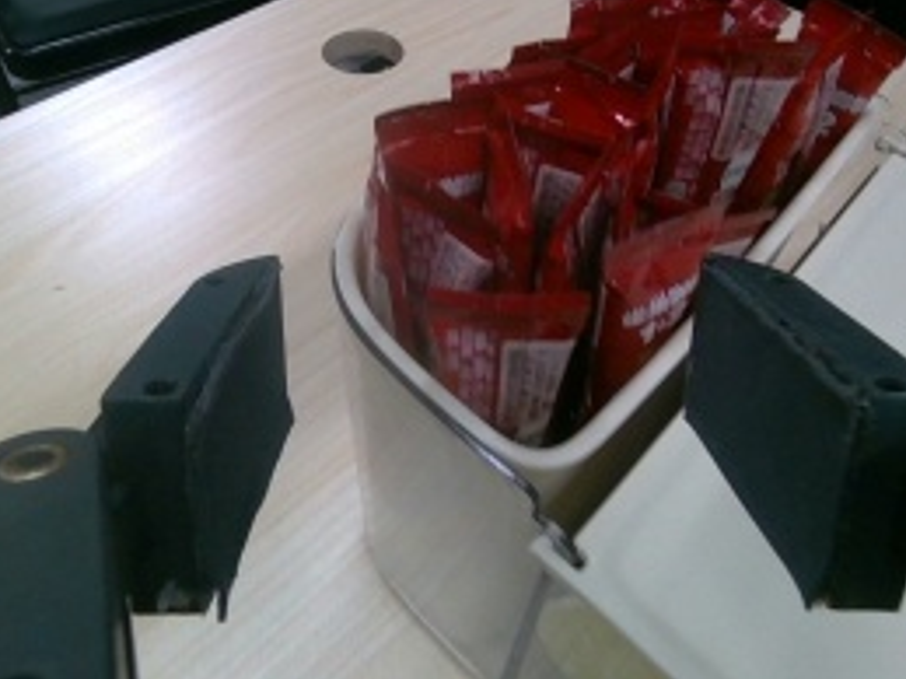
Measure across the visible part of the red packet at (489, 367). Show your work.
Actual span: about 2.4 cm
Edge pixels: (435, 367), (564, 367)
Span in pixels = 564 - 435 = 129 px
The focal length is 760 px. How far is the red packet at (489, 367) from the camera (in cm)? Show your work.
Distance = focal length * actual span / span in pixels = 760 * 2.4 / 129 = 14.1 cm
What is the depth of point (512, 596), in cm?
16.4
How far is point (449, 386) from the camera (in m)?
0.143
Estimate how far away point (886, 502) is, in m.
0.070
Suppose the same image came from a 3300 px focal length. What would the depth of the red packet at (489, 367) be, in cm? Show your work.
Distance = focal length * actual span / span in pixels = 3300 * 2.4 / 129 = 61.4 cm
